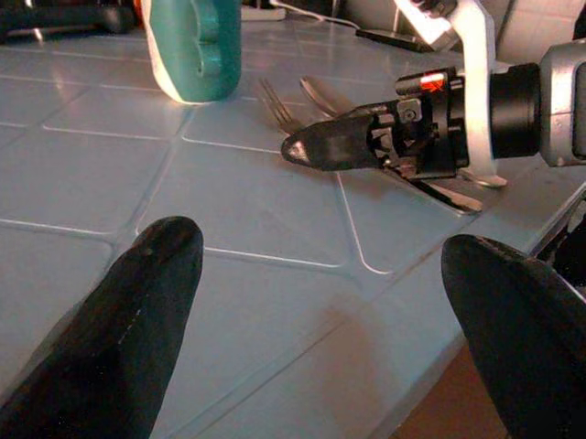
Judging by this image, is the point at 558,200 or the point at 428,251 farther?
the point at 558,200

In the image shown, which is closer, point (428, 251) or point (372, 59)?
point (428, 251)

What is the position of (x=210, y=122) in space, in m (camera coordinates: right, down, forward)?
(-0.066, -0.075, 0.285)

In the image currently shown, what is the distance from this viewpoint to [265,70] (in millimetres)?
411

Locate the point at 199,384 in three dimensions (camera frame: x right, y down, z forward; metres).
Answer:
(-0.030, 0.052, 0.116)

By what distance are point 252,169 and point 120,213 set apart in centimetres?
8.0

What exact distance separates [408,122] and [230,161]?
0.110 meters

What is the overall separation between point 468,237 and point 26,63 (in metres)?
0.467

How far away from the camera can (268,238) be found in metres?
0.177

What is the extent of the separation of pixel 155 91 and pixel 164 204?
0.187 meters

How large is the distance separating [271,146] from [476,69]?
13.2 centimetres

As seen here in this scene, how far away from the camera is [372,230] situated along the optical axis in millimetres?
188

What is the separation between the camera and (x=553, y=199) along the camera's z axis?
0.229 m

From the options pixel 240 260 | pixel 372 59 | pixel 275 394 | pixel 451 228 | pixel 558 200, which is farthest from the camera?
pixel 372 59

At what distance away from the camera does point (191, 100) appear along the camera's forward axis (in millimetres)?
300

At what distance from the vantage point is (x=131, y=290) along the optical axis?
6.6cm

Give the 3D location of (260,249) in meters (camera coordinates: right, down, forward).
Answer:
(-0.016, 0.014, 0.170)

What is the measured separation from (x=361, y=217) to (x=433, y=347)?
0.080 metres

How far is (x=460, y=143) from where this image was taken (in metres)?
0.185

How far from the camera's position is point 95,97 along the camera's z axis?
0.314 meters

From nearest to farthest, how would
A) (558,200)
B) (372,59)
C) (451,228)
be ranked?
1. (451,228)
2. (558,200)
3. (372,59)

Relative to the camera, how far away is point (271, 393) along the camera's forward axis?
0.116 m

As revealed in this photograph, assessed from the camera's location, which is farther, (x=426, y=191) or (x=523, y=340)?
(x=426, y=191)
